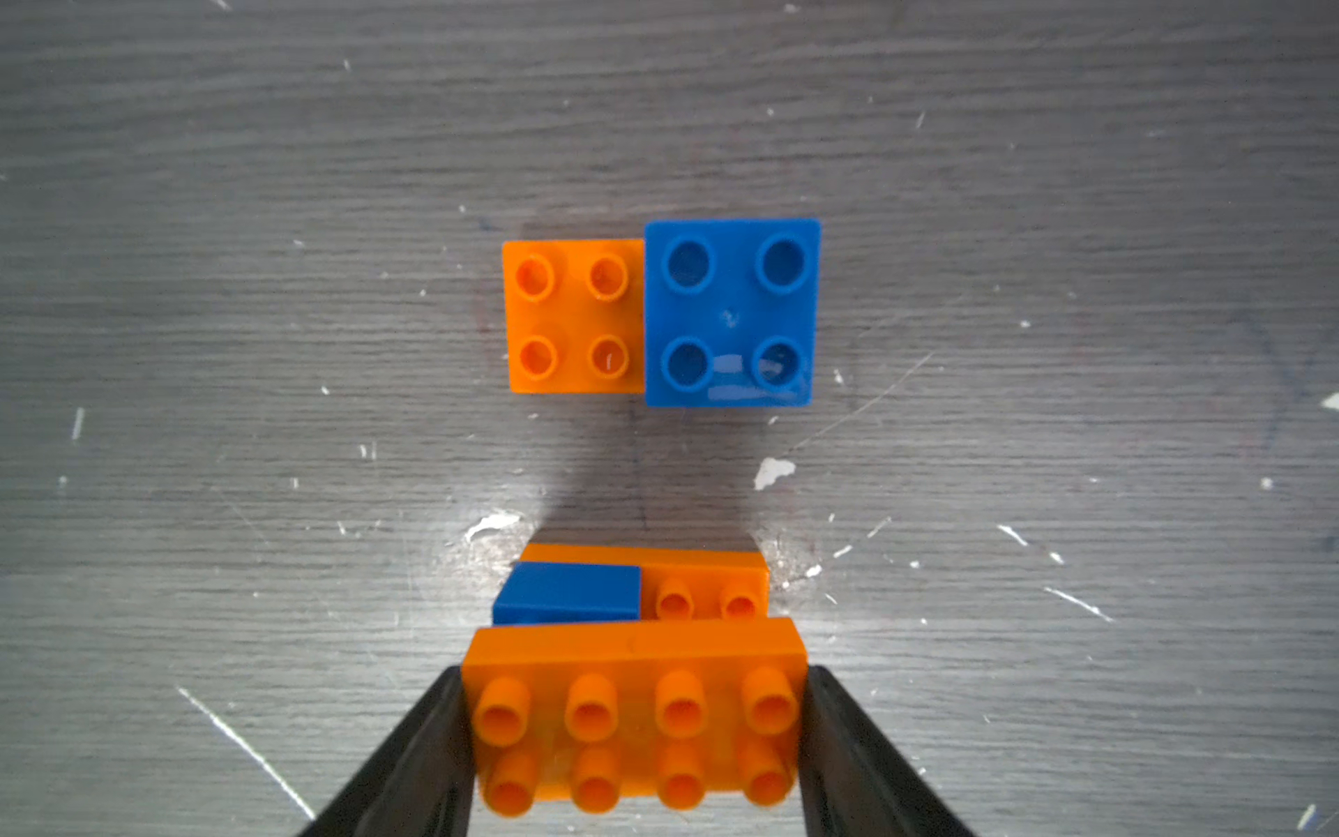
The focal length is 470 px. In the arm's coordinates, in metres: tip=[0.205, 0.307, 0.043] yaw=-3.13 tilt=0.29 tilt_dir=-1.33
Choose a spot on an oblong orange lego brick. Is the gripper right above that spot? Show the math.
Oblong orange lego brick: pixel (694, 582)
Going straight down, the gripper lands at: (651, 688)
Error right in the image ≈ 0.008 m
Error up in the image ≈ 0.011 m
Image right, in the arm's axes = (cos(yaw), sin(yaw)) = (cos(-3.13), sin(-3.13)) = (-1.000, -0.012)
Image up, in the arm's axes = (-sin(yaw), cos(yaw)) = (0.012, -1.000)
Move = error right × image right + error up × image up = 0.008 × (-1.000, -0.012) + 0.011 × (0.012, -1.000) = (-0.008, -0.011) m
Goal = tip + move = (0.205, 0.307) + (-0.008, -0.011) = (0.197, 0.296) m
Distance to move = √((-0.008)² + (-0.011)²) = 0.014 m
Lined up (within 0.02 m)? 0.014 < 0.02, so yes
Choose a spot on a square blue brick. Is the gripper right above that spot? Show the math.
Square blue brick: pixel (732, 274)
Going straight down, the gripper lands at: (651, 688)
Error right in the image ≈ 0.013 m
Error up in the image ≈ 0.076 m
Image right, in the arm's axes = (cos(yaw), sin(yaw)) = (cos(-3.13), sin(-3.13)) = (-1.000, -0.012)
Image up, in the arm's axes = (-sin(yaw), cos(yaw)) = (0.012, -1.000)
Move = error right × image right + error up × image up = 0.013 × (-1.000, -0.012) + 0.076 × (0.012, -1.000) = (-0.012, -0.076) m
Goal = tip + move = (0.205, 0.307) + (-0.012, -0.076) = (0.193, 0.231) m
Distance to move = √((-0.012)² + (-0.076)²) = 0.077 m
Lined up (within 0.02 m)? 0.077 ≥ 0.02, so no
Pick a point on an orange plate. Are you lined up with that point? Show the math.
Orange plate: pixel (574, 283)
Going straight down, the gripper lands at: (651, 688)
Error right in the image ≈ -0.019 m
Error up in the image ≈ 0.076 m
Image right, in the arm's axes = (cos(yaw), sin(yaw)) = (cos(-3.13), sin(-3.13)) = (-1.000, -0.012)
Image up, in the arm's axes = (-sin(yaw), cos(yaw)) = (0.012, -1.000)
Move = error right × image right + error up × image up = -0.019 × (-1.000, -0.012) + 0.076 × (0.012, -1.000) = (0.020, -0.076) m
Goal = tip + move = (0.205, 0.307) + (0.020, -0.076) = (0.225, 0.231) m
Distance to move = √(0.020² + (-0.076)²) = 0.079 m
Lined up (within 0.02 m)? 0.079 ≥ 0.02, so no
